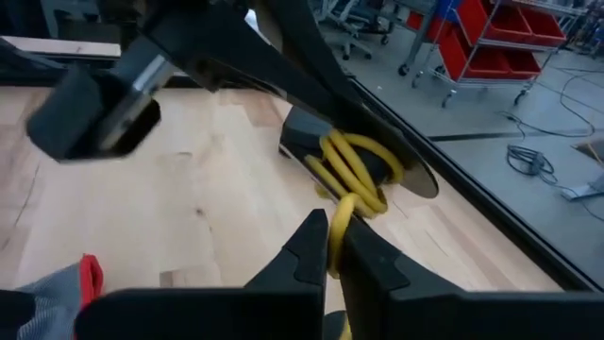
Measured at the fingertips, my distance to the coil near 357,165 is 3 centimeters.
